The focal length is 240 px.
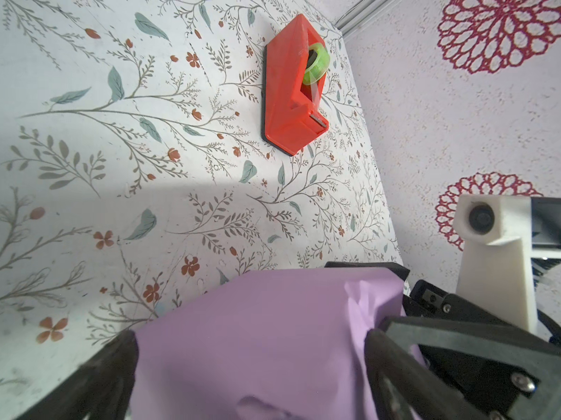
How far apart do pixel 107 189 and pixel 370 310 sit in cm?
18.4

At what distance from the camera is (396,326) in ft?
0.400

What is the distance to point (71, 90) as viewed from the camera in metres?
0.152

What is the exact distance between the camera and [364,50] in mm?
662

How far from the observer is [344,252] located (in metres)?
0.394

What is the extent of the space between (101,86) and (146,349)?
0.583ft

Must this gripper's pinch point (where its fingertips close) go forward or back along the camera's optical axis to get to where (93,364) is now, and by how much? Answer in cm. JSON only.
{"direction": "back", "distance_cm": 2.6}

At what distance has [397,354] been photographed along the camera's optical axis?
0.263 ft

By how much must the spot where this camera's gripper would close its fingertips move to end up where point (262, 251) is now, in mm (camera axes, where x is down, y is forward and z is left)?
(-8, 161, 12)

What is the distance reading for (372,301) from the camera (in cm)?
12.9

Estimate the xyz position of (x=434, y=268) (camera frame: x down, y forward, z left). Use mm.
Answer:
(127, 586, -352)

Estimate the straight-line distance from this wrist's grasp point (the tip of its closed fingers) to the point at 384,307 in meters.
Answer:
0.076

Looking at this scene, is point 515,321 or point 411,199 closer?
point 515,321

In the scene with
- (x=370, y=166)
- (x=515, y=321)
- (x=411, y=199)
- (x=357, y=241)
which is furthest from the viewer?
(x=411, y=199)

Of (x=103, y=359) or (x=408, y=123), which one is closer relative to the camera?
(x=103, y=359)

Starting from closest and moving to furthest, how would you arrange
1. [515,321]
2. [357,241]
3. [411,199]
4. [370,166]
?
[515,321] < [357,241] < [370,166] < [411,199]

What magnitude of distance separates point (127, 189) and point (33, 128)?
6.3cm

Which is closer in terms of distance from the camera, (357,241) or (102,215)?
(102,215)

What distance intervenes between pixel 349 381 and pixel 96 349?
149 mm

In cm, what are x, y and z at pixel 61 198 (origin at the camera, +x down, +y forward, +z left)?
(-0.7, 13.8, 14.1)

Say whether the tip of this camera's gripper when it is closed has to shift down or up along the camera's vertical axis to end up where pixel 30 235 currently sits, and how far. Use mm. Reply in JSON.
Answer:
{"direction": "up", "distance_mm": 35}

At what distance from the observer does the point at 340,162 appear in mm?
461

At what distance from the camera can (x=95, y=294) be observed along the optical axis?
142 mm

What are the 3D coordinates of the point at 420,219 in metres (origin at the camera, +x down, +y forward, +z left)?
(0.022, 0.609, -0.335)

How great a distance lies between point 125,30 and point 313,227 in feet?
0.947

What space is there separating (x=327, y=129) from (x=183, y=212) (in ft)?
0.637

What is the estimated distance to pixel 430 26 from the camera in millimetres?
569
